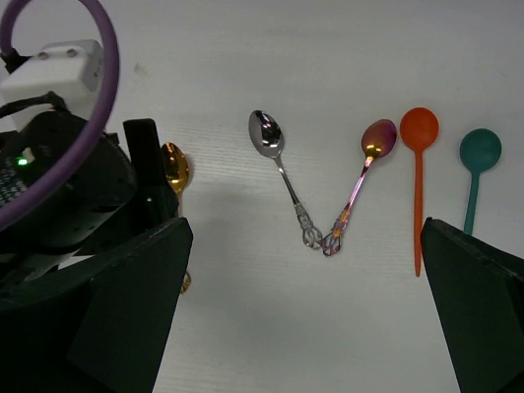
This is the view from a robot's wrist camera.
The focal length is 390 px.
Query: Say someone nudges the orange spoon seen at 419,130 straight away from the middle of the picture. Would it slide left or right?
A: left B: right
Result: B
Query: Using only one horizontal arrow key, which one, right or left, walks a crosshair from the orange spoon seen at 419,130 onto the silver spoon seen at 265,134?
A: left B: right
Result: A
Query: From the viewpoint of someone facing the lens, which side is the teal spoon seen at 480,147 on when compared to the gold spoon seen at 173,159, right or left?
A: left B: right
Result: A
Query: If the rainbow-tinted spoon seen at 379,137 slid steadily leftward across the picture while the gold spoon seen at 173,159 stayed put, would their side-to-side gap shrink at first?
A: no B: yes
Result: B
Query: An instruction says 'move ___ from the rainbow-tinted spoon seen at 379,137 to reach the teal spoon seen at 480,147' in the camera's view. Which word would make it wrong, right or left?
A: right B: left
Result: B
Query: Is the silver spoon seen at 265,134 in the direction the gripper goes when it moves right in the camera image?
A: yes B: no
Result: B
